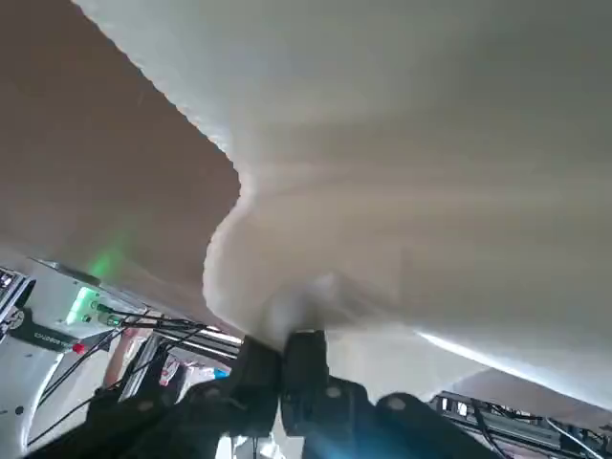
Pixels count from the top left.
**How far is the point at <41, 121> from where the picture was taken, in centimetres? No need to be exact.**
roughly 21 cm

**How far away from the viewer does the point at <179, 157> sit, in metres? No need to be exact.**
roughly 0.20 m

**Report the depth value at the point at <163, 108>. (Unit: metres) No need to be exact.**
roughly 0.17 m

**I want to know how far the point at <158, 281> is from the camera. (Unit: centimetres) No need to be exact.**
roughly 54 cm

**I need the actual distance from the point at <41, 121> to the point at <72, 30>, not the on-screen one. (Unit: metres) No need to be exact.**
roughly 0.10 m

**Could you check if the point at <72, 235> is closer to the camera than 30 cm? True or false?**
false

